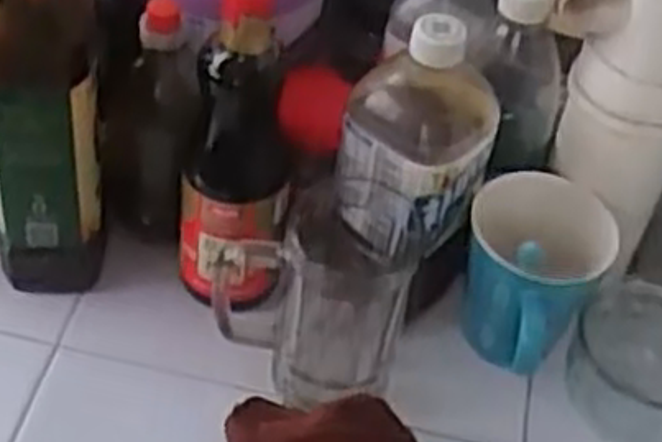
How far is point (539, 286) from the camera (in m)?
0.668
